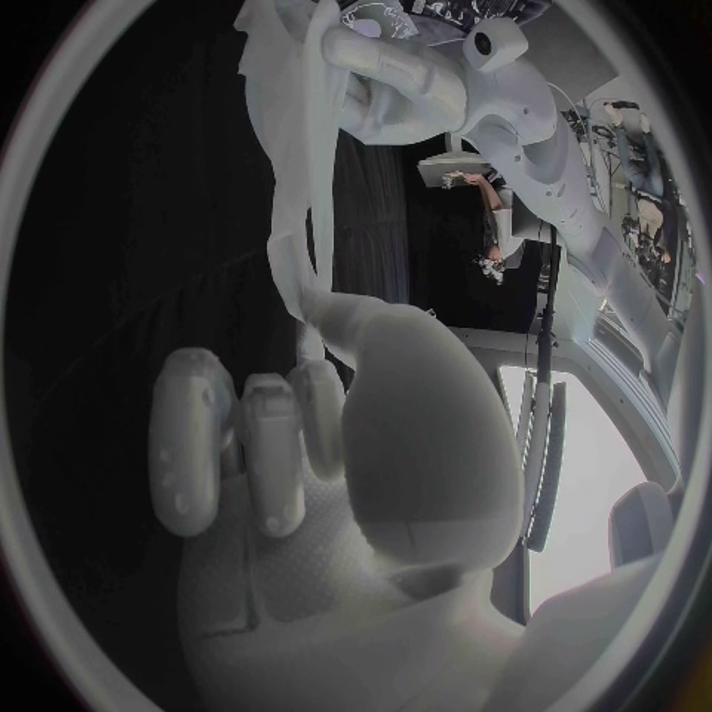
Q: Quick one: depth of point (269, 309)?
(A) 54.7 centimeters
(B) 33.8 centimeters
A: A
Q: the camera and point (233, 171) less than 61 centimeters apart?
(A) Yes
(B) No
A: A
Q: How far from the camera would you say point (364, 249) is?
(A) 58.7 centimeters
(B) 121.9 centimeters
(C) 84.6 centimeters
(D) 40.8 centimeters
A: B
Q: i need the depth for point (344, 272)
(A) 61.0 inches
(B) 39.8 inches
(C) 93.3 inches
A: B
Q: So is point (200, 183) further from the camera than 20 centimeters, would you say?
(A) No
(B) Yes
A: B
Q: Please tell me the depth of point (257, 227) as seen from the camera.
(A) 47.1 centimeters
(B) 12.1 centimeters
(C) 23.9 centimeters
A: A
